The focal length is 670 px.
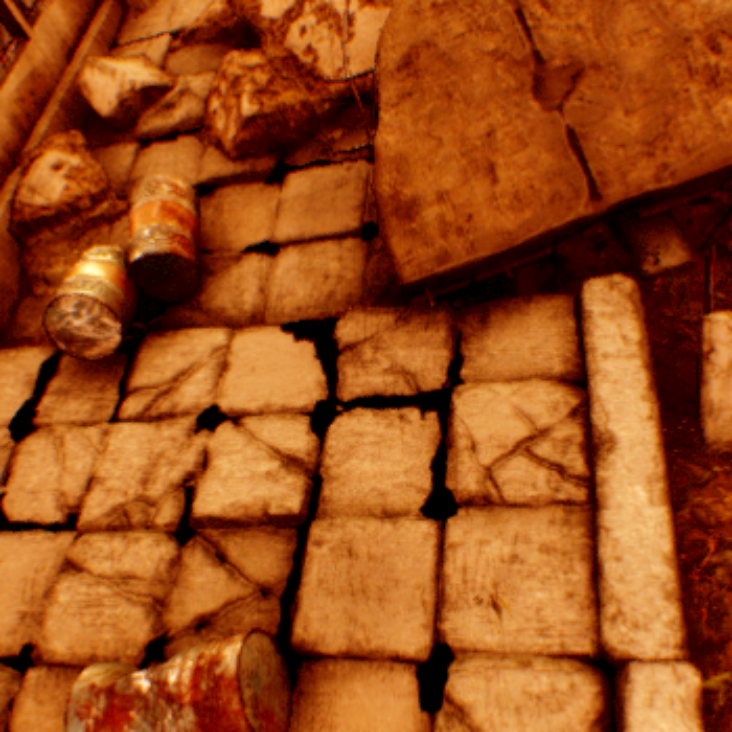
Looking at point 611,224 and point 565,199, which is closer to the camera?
point 565,199

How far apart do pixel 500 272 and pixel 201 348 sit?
7.45 ft

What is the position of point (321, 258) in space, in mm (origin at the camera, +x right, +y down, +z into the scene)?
(-361, -832, 5603)

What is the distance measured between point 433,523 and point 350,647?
2.70 feet

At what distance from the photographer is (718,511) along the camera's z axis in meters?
3.53

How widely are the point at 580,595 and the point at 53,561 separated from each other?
336cm

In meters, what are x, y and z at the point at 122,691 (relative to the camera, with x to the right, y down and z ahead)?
(-1.15, 1.54, 3.00)

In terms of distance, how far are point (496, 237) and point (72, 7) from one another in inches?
248

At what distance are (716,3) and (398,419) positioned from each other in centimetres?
324

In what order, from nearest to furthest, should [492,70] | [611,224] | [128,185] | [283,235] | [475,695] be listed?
[475,695], [492,70], [611,224], [283,235], [128,185]

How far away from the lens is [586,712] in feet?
9.51

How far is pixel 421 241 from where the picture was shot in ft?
14.2

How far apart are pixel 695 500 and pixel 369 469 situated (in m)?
1.88

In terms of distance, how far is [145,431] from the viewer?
478 centimetres

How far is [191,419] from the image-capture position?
4756 millimetres

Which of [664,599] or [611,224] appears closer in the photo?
[664,599]

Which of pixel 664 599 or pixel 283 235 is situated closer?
pixel 664 599

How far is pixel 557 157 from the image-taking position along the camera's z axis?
14.3 ft

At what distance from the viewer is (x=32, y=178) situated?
266 inches

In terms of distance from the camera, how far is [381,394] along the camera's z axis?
14.6ft

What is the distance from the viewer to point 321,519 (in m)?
3.95

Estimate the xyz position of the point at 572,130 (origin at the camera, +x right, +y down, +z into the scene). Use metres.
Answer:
(1.29, -1.43, 4.38)

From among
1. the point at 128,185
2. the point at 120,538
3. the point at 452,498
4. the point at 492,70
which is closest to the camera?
the point at 452,498
